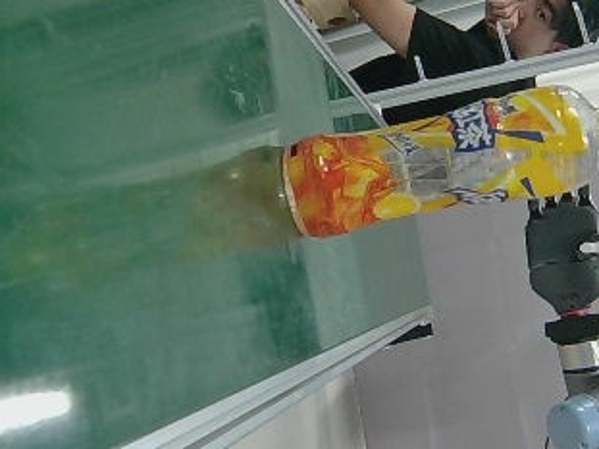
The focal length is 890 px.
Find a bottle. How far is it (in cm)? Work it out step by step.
Pixel: (534, 143)
Edge pixels: (458, 108), (475, 203)
Size in the image = √((475 - 458)² + (203 - 108)²) = 97 px
Physical size ≈ 6.2 cm
Depth = focal length · physical size / size in the image = 890 · 6.2 / 97 = 56.9 cm
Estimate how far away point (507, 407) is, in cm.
165.8
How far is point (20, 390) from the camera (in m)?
0.214
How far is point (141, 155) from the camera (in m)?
0.319
